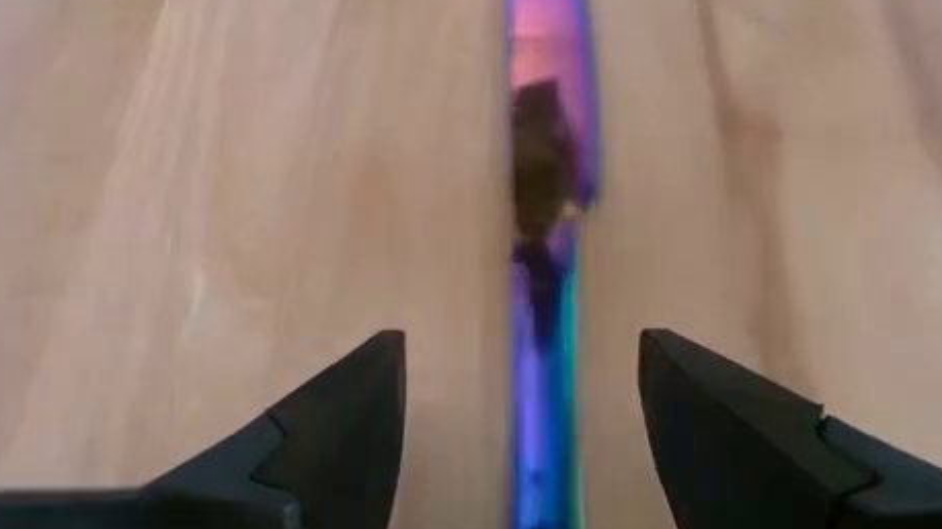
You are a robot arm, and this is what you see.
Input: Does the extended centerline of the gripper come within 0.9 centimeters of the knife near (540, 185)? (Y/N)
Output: N
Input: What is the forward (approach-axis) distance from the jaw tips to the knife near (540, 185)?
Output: 5 centimeters
